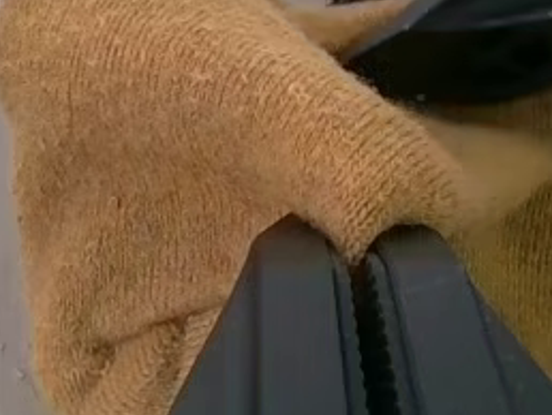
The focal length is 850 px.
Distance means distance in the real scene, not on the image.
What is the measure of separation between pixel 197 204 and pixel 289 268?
3.5 centimetres

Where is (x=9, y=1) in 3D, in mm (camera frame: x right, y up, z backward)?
(-39, 30, -121)

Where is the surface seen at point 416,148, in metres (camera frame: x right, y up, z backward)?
(0.014, 0.006, -0.088)

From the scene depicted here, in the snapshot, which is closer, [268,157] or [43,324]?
[268,157]

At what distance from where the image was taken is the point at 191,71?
10.2 centimetres

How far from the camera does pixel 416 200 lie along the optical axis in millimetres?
86

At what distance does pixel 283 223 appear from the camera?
0.090 metres

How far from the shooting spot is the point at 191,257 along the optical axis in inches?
4.53

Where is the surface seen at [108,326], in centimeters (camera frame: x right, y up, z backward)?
(-2.4, -1.7, -12.3)

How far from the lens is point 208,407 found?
6.6 cm

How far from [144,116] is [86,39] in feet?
0.044

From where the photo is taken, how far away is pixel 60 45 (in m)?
0.113

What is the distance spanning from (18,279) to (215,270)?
0.147 feet

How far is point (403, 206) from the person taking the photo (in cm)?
8.5

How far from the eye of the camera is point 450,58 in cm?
14.4

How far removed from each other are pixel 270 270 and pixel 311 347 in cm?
1.1

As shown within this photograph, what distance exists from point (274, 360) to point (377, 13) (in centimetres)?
9.9

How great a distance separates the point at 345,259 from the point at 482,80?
0.073m

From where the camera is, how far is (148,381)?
12.0 cm
